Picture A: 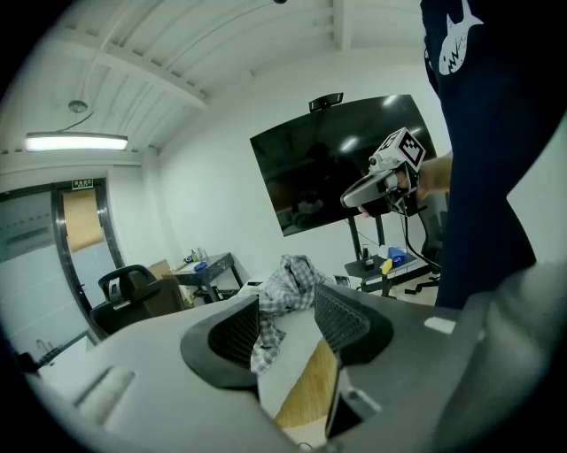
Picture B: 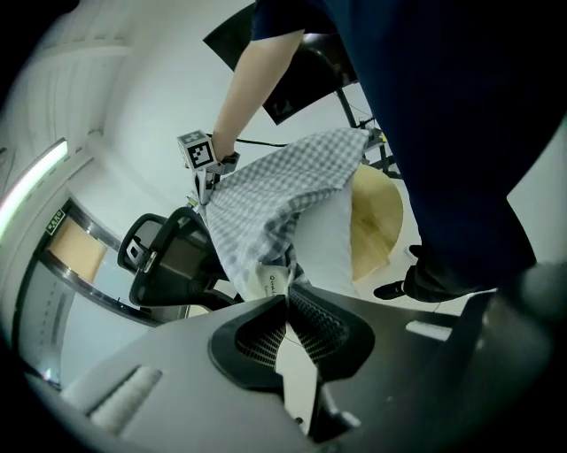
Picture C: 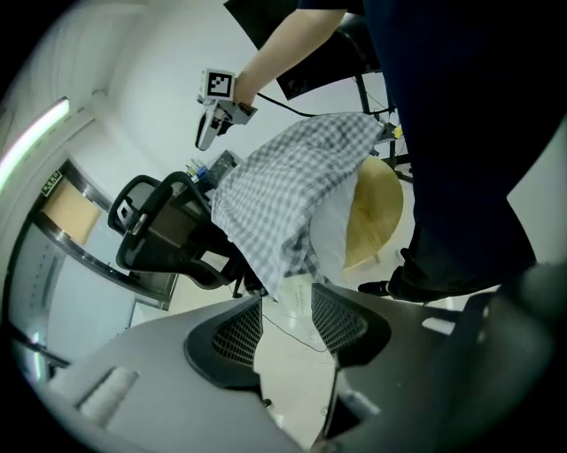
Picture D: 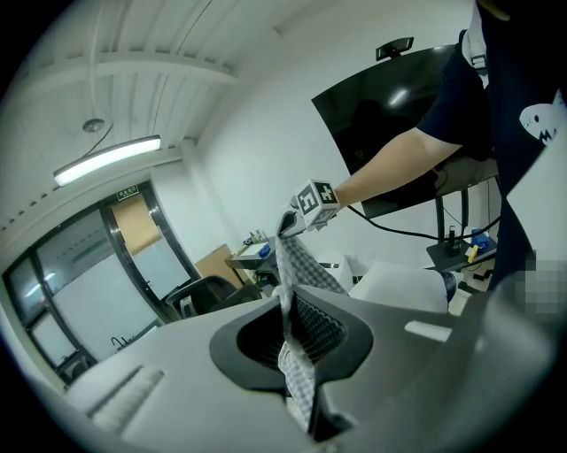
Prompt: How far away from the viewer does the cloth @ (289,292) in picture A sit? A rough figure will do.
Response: 0.3 metres

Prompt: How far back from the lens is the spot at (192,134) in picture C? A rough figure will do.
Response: 1.2 metres

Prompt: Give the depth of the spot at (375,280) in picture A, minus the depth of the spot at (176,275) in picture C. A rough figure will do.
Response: -0.7 metres

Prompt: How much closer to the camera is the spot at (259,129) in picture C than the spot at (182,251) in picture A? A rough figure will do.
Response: 0.7 metres

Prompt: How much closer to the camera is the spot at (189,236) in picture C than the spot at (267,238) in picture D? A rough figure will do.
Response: 1.2 metres

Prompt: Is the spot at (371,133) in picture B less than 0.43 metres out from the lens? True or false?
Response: false

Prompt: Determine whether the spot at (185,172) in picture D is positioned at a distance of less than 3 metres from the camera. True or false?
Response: true

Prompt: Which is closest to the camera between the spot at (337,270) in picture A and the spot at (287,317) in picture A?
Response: the spot at (287,317) in picture A

